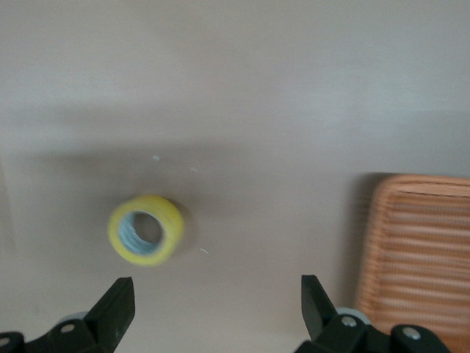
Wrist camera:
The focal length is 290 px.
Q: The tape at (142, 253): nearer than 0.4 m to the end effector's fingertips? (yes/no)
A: Yes
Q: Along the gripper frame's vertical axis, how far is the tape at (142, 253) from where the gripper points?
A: 0.094 m down
